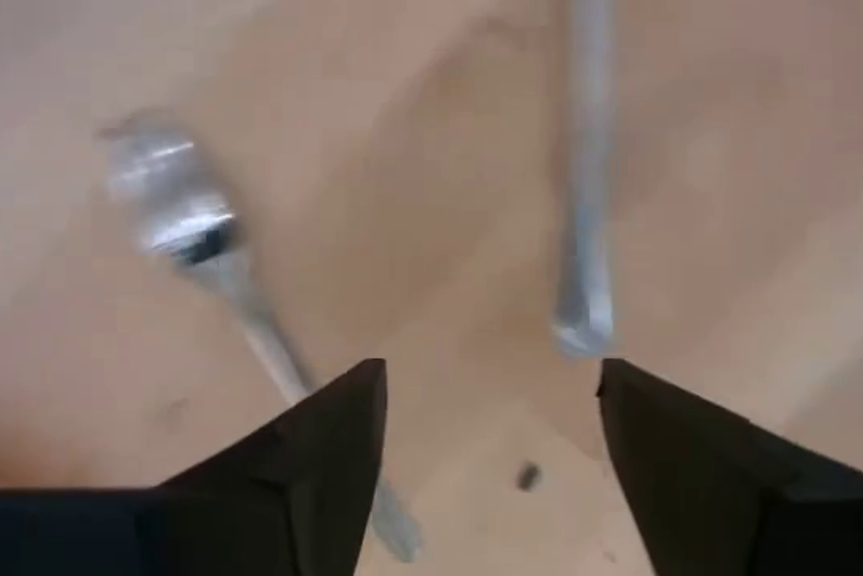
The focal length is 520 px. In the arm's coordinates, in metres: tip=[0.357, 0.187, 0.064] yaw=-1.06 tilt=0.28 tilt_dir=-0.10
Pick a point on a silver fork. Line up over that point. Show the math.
Silver fork: pixel (163, 176)
Going straight down, the gripper lands at: (452, 326)
Offset right in the picture ≈ -0.086 m
Offset up in the picture ≈ 0.048 m
Picture right, in the arm's axes = (cos(yaw), sin(yaw)) = (cos(-1.06), sin(-1.06)) = (0.489, -0.872)
Picture up, in the arm's axes = (-sin(yaw), cos(yaw)) = (0.872, 0.489)
Move = offset right × picture right + offset up × picture up = -0.086 × (0.489, -0.872) + 0.048 × (0.872, 0.489) = (0.000, 0.098) m
Target = tip + move = (0.357, 0.187) + (0.000, 0.098) = (0.357, 0.285) m
Distance to move = √(0.000² + 0.098²) = 0.098 m
Lined up already (within 0.02 m)? 0.098 ≥ 0.02, so no
